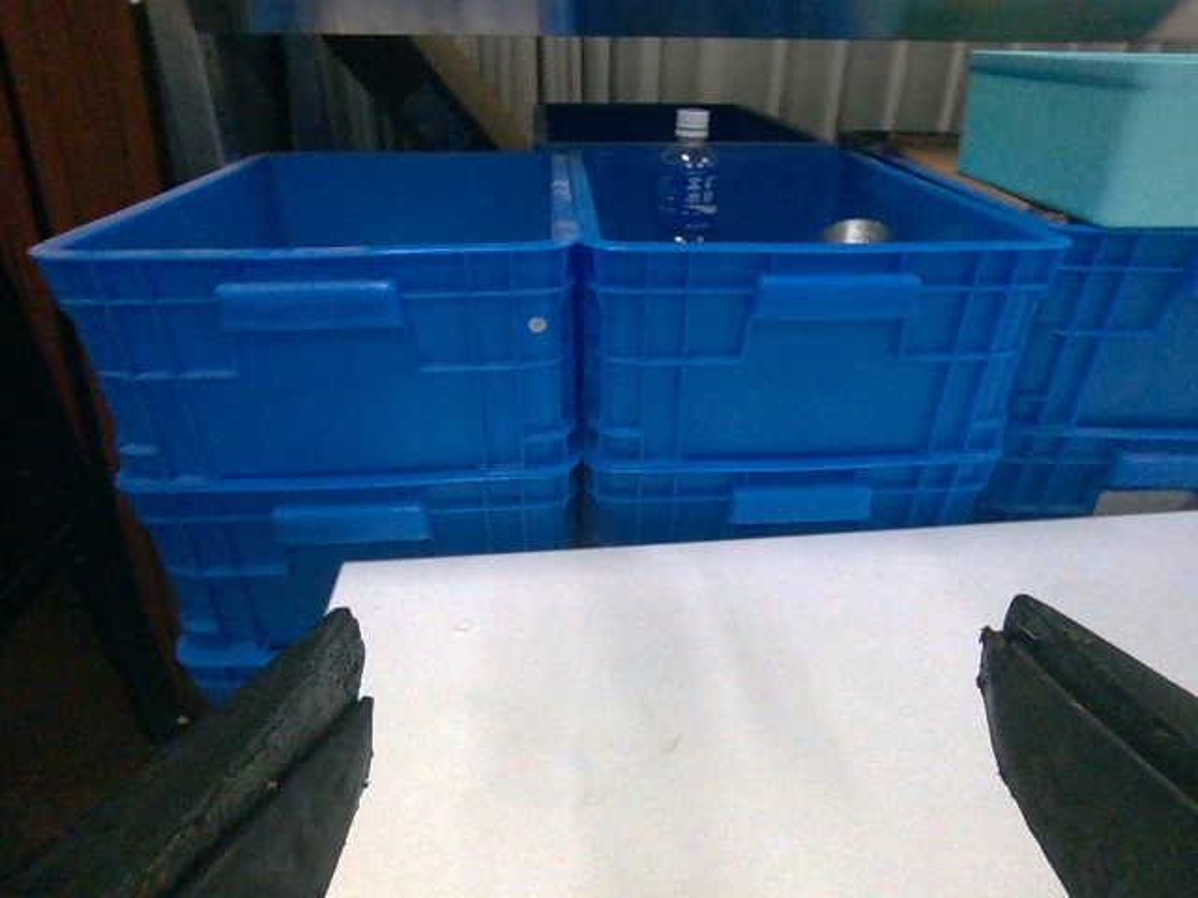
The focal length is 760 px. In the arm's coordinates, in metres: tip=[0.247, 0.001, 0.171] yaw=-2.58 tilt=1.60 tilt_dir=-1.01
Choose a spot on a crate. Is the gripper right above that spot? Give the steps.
Crate: pixel (302, 313)
Where the gripper would land: below the picture
Offset right in the picture ≈ -0.187 m
Offset up in the picture ≈ 0.347 m
Picture right, in the arm's axes = (cos(yaw), sin(yaw)) = (cos(-2.58), sin(-2.58)) = (-0.846, -0.533)
Picture up, in the arm's axes = (-sin(yaw), cos(yaw)) = (0.533, -0.846)
Move = offset right * picture right + offset up * picture up = -0.187 * (-0.846, -0.533) + 0.347 * (0.533, -0.846) = (0.343, -0.194) m
New position = tip + move = (0.247, 0.001) + (0.343, -0.194) = (0.590, -0.193) m
Length of the move = sqrt(0.343^2 + (-0.194)^2) = 0.394 m
Lined up (within 0.02 m)? 0.394 >= 0.02, so no
